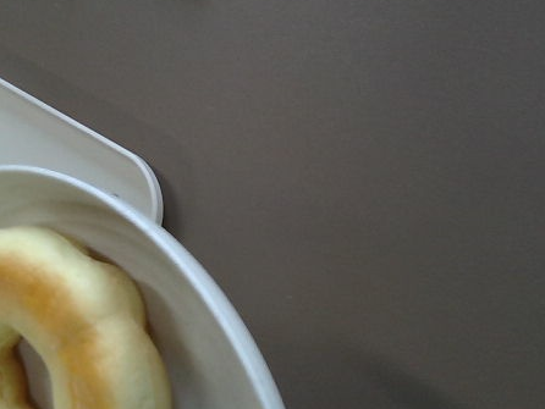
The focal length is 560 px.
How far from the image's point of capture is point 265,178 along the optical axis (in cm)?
29.5

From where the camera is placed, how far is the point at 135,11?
33.5cm

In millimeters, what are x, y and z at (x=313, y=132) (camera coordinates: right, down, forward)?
(20, -36, 284)

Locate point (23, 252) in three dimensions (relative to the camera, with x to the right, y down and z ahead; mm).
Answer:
(-78, 15, 175)

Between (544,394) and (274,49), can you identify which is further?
(274,49)

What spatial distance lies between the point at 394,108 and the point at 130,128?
15.6cm

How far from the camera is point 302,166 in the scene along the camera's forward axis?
28.6 cm

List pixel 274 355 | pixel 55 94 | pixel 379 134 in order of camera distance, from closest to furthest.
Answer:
pixel 379 134, pixel 274 355, pixel 55 94

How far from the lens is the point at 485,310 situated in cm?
24.7

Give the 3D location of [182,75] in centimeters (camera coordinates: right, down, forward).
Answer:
(-5.1, -7.3, 31.9)

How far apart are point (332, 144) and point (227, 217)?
0.070 metres

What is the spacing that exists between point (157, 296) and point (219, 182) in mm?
131

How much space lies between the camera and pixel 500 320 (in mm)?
244

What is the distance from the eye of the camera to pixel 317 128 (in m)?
0.283

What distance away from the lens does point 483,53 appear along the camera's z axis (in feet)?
0.821

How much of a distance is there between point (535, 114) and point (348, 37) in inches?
3.63

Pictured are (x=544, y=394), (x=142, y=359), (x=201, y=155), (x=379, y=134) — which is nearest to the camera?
(x=142, y=359)

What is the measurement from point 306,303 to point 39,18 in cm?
25.5

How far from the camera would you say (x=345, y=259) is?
275 mm

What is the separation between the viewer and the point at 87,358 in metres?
0.162

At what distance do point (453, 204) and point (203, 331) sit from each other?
135 millimetres

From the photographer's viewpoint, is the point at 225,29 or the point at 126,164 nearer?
the point at 225,29

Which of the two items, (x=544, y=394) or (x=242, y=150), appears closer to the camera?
(x=544, y=394)
